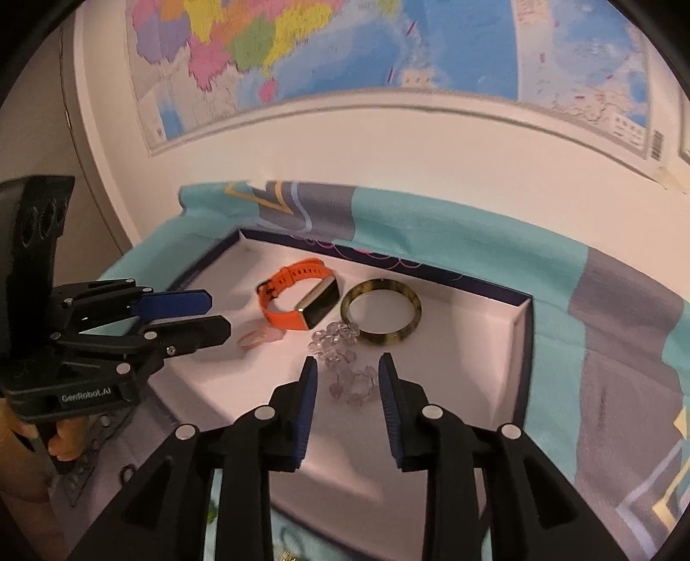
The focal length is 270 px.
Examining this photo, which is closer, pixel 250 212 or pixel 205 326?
pixel 205 326

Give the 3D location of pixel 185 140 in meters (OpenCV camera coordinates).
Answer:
(-0.316, -0.311, 0.378)

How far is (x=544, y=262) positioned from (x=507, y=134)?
0.401 ft

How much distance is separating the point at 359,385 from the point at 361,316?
59 millimetres

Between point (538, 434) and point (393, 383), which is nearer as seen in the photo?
point (393, 383)

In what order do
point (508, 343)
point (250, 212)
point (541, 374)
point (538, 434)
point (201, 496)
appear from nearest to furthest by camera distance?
point (201, 496) → point (538, 434) → point (541, 374) → point (508, 343) → point (250, 212)

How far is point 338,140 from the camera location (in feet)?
0.84

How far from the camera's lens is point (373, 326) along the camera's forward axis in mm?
197

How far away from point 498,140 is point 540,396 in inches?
8.21

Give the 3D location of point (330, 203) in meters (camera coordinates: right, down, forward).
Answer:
(-0.019, -0.111, 0.296)

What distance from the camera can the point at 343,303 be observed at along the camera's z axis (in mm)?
207

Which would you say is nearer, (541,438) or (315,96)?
(541,438)

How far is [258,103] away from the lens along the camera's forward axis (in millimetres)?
262

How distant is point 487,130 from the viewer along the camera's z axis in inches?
6.79

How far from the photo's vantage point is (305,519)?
107 millimetres

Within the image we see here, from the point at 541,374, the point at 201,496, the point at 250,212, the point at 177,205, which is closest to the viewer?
the point at 201,496

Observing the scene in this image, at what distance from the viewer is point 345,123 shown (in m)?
0.24

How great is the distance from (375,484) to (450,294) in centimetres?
14.5

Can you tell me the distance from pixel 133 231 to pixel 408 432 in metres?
1.53

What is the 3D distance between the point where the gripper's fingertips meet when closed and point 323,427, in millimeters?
49

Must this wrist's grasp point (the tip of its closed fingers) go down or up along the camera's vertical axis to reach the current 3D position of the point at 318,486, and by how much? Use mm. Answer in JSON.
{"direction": "down", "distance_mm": 70}

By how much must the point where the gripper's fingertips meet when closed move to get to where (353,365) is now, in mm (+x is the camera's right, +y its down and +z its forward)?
(3, 9, 45)

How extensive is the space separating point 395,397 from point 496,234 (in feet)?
0.66

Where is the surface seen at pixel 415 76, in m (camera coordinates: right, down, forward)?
(0.062, -0.199, 0.169)

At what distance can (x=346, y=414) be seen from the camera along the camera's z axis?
0.499 feet

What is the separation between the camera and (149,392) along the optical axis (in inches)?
6.79

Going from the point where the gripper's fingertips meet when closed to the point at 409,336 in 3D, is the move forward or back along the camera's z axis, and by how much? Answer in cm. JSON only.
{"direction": "forward", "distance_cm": 5.7}
